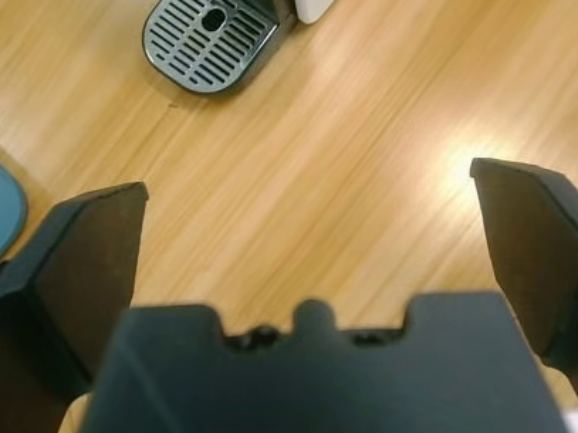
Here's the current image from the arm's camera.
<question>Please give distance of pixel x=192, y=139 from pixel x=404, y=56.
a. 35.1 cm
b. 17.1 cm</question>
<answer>b. 17.1 cm</answer>
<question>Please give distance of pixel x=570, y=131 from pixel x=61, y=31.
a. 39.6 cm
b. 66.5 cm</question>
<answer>a. 39.6 cm</answer>
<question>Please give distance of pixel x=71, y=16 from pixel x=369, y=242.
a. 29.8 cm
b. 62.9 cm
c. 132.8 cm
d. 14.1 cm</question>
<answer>a. 29.8 cm</answer>
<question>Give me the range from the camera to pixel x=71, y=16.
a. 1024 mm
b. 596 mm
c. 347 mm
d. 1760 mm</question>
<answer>c. 347 mm</answer>
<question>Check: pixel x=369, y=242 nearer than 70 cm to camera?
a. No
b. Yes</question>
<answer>b. Yes</answer>
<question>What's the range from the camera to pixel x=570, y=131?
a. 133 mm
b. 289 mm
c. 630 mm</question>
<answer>b. 289 mm</answer>
